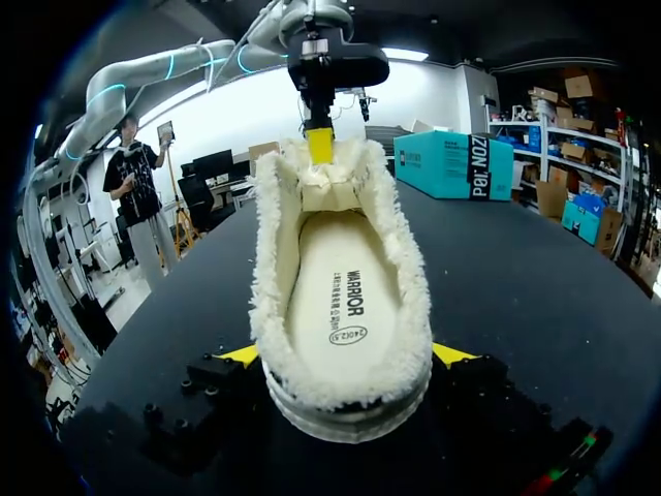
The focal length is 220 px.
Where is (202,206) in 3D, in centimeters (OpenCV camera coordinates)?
(-162.5, -65.6, 205.3)

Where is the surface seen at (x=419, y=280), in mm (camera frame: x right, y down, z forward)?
(28, 6, 77)

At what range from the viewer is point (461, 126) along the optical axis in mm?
2772

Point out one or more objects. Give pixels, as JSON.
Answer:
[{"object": "insole", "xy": [336, 295]}, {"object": "tongue", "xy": [328, 190]}]

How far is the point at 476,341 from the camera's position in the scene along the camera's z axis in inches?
4.18

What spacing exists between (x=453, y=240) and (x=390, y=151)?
2847 millimetres

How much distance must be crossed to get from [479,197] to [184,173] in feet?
9.511

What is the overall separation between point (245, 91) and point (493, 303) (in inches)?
146.71

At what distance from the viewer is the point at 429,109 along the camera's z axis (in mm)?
2604

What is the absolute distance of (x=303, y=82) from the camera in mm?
168

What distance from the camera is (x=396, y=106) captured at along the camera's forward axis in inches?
101.23

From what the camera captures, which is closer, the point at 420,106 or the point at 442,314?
the point at 442,314

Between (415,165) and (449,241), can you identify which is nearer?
(449,241)

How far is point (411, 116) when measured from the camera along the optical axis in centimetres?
265.8

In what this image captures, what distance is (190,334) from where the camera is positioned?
0.128m

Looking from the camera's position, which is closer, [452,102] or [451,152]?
[451,152]

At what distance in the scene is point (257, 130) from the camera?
8.511 ft

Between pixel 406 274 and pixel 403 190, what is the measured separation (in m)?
0.468
